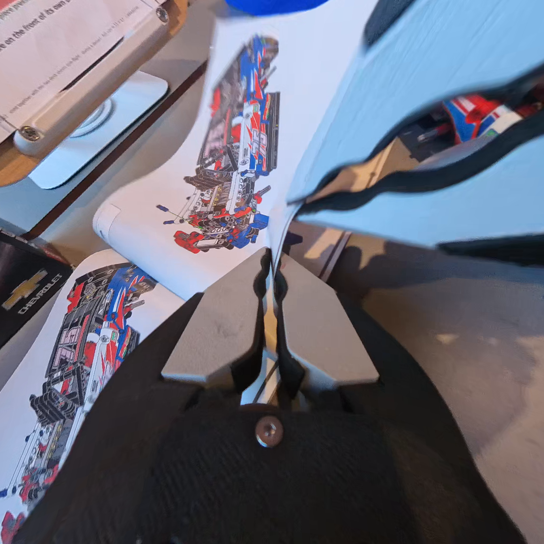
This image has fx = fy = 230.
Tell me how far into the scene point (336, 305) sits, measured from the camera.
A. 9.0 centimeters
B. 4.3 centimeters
A
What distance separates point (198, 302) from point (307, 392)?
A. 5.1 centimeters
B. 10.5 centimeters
A
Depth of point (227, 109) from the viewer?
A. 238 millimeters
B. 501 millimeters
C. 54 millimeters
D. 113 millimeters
A
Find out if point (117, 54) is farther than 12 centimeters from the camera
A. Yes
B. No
A
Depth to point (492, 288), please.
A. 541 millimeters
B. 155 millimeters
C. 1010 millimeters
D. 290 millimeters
B
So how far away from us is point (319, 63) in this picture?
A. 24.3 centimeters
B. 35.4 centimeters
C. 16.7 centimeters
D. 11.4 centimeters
A
